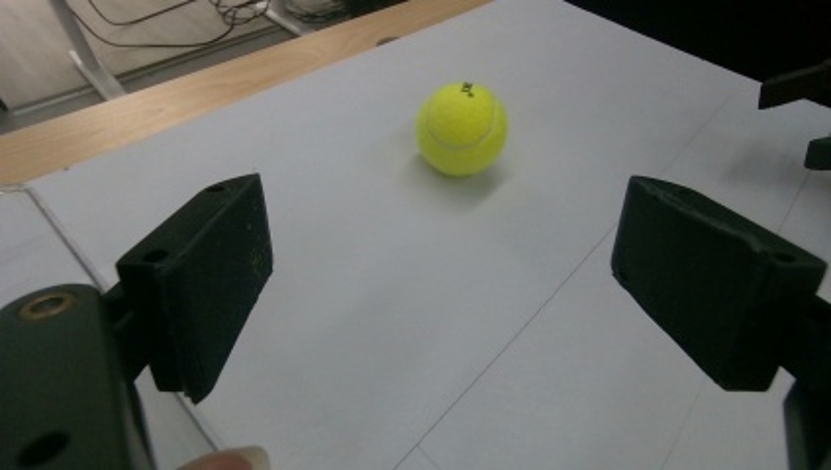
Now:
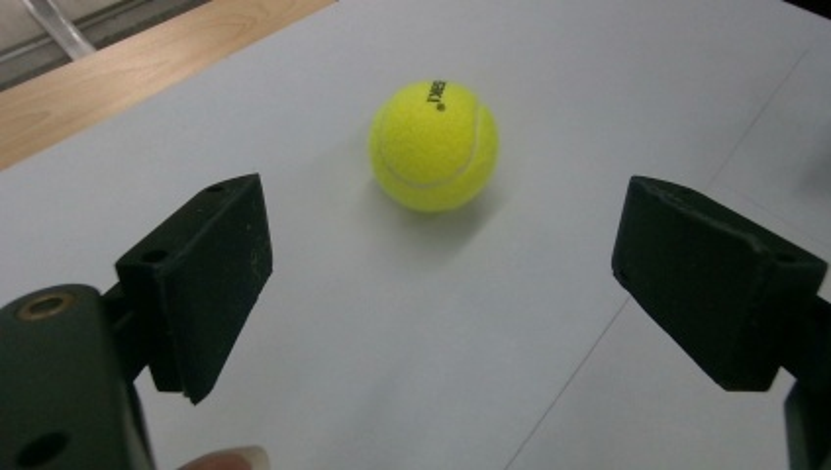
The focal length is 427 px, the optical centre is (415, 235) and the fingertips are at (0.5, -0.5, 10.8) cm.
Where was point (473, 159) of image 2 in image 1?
[491, 130]
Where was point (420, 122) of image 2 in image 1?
[456, 103]
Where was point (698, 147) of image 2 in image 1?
[655, 150]
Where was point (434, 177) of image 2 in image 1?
[464, 140]
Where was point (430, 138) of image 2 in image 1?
[463, 114]
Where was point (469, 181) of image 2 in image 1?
[488, 146]
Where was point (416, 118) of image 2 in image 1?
[454, 101]
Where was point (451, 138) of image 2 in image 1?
[477, 114]
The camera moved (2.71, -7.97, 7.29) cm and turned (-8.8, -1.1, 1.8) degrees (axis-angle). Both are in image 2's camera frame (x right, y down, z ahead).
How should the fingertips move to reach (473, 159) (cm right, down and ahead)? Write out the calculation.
Match in image 1: (491, 130)
Lens distortion: small
Corrected for the turn = (491, 130) rotated by (8.8, 1.1, -1.8) degrees = (499, 54)
Disparity in y = 54 - 159 = -105 px
Pixels from centre = 54 - 235 = -181 px
Depth = (focal length * move down - pixels from centre * move ahead) / disparity = (427 * (-7.97) - (-181) * 7.29) / (-105) = (-3403.19 - (-1319.49)) / (-105) = -2083.7 / (-105) = 19.8 cm
Right of the camera = (x - centre x) * depth / focal length = (473 - 415) * 19.8 / 427 = 2.7 cm
Down from the camera = (y - centre y) * depth / focal length = (159 - 235) * 19.8 / 427 = -3.5 cm
From the fingertips = (right, down, depth) - fingertips = (2.7, -3.5, 19.8) - (0.5, -0.5, 10.8) = (2.2, -3.0, 9.0) cm
Is that point where the fingertips would close? no
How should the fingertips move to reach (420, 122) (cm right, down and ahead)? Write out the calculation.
Match in image 1: (456, 103)
Lens distortion: small
Corrected for the turn = (456, 103) rotated by (8.8, 1.1, -1.8) degrees = (462, 25)
Disparity in y = 25 - 122 = -97 px
Pixels from centre = 25 - 235 = -210 px
Depth = (focal length * move down - pixels from centre * move ahead) / disparity = (427 * (-7.97) - (-210) * 7.29) / (-97) = (-3403.19 - (-1530.9)) / (-97) = -1872.29 / (-97) = 19.3 cm
Right of the camera = (x - centre x) * depth / focal length = (420 - 415) * 19.3 / 427 = 0.2 cm
Down from the camera = (y - centre y) * depth / focal length = (122 - 235) * 19.3 / 427 = -5.1 cm
From the fingertips = (right, down, depth) - fingertips = (0.2, -5.1, 19.3) - (0.5, -0.5, 10.8) = (-0.3, -4.6, 8.5) cm
Is that point where the fingertips would close? no
